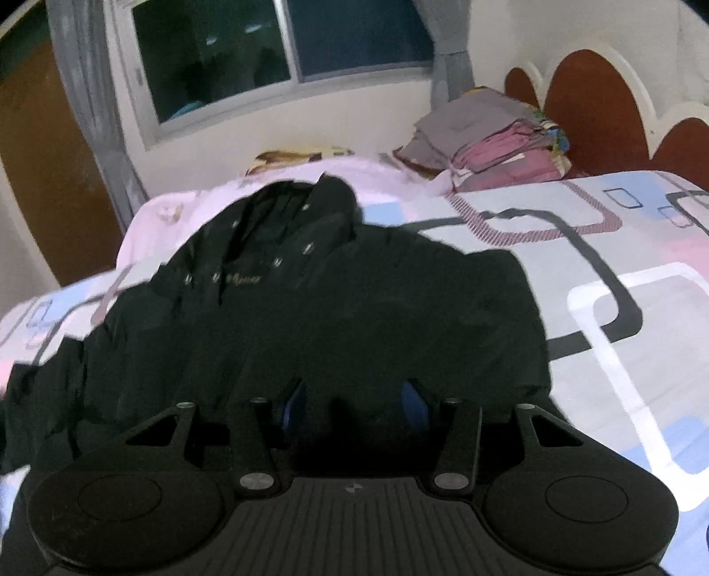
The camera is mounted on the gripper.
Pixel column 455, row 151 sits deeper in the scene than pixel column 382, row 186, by 48.1 centimeters.
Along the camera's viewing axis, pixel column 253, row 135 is 150.3 centimeters out.
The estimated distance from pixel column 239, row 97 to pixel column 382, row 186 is 130.0 centimeters.
